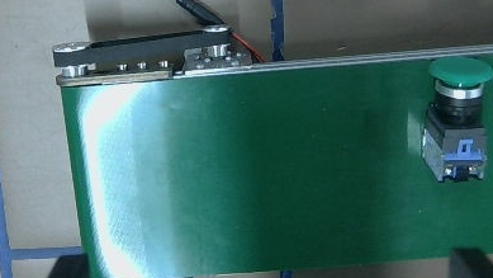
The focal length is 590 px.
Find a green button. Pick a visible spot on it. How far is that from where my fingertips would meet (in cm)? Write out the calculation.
Where the fingertips would meet: at (264, 264), depth: about 16.0 cm
Green button: at (453, 70), depth: about 38.8 cm
Ahead = object depth - fingertip depth = 38.8 - 16.0 = 22.8 cm
Right of the fingertips: about 14.2 cm
Down from the fingertips: about -4.6 cm
Distance = sqrt(ahead^2 + right^2 + down^2) = sqrt(22.8^2 + 14.2^2 + (-4.6)^2) = 27.3 cm
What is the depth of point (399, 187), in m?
0.419
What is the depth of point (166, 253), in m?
0.427
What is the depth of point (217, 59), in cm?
43.0
